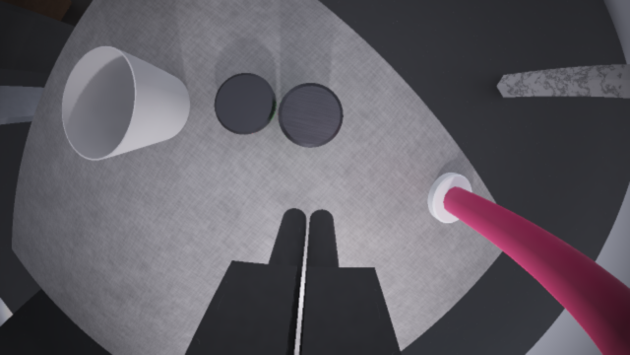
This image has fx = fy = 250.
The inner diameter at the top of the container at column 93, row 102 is 11.7 centimeters.
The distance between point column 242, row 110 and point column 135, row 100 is 15.0 centimeters.
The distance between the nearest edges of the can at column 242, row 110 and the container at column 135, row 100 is 4.8 centimeters.
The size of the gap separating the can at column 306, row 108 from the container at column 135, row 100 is 13.8 centimeters.
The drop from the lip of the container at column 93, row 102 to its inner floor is 15.3 centimeters.
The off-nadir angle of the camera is 14°.
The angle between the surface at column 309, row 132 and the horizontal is 0°.
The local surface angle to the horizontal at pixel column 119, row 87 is 87°.
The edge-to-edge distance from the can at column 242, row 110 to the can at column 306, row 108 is 1.0 centimeters.
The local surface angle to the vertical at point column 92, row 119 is 2°.
